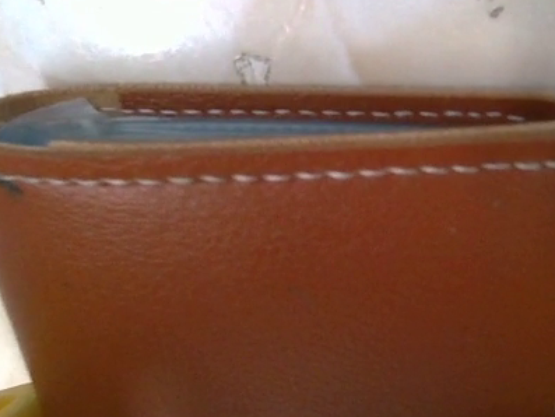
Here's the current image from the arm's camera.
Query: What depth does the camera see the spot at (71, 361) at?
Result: about 68 millimetres
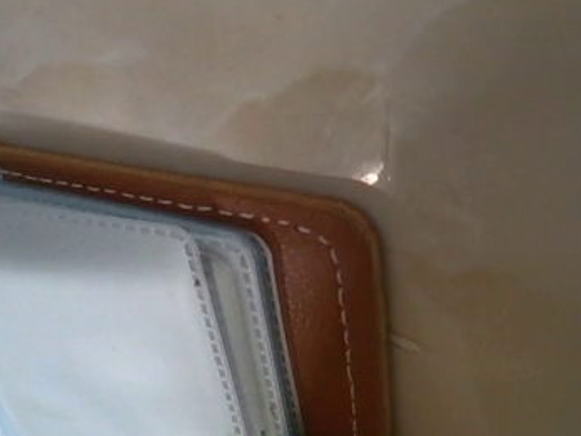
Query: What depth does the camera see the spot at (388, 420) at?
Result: about 83 millimetres
